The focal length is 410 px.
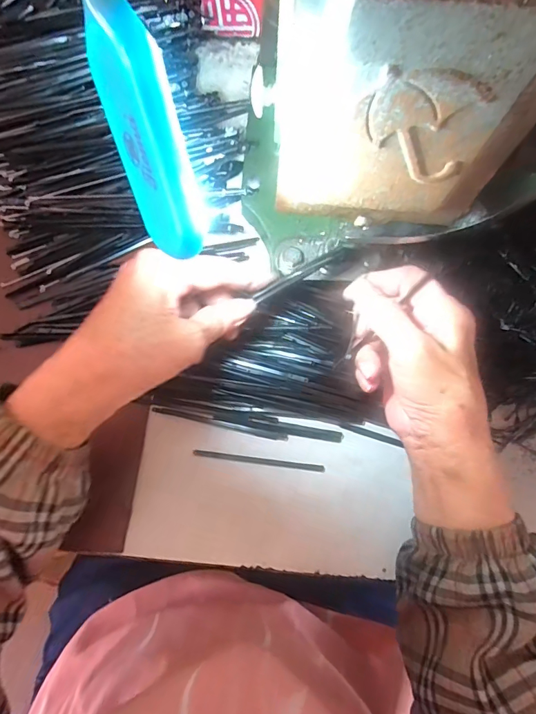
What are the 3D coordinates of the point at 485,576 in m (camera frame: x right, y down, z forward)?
(0.121, 0.123, 0.230)

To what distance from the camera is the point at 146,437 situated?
1.049 feet

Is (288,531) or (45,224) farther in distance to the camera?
(45,224)

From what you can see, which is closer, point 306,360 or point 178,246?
point 178,246

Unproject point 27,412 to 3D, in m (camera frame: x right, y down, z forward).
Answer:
(-0.120, 0.028, 0.207)

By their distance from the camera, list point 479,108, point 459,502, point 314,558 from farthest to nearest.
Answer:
1. point 314,558
2. point 459,502
3. point 479,108

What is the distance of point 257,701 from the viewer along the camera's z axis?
0.239m

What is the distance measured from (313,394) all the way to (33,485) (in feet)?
0.640

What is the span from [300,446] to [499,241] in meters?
0.227

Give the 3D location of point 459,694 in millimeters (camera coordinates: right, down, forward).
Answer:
(106, 186, 228)

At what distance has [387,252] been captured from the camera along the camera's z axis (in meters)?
0.366

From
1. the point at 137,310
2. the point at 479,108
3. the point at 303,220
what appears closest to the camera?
the point at 479,108

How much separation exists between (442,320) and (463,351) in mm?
25

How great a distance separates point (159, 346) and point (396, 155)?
14.5cm

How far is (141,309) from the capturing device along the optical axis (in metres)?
0.223

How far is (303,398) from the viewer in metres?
0.323

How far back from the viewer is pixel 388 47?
11.7cm

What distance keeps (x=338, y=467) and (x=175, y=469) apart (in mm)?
124

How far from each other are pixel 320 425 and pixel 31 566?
21.1cm

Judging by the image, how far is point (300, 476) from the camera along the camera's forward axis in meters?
0.316

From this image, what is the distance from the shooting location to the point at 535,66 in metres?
0.120

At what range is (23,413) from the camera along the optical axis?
208 millimetres

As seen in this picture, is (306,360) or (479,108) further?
(306,360)
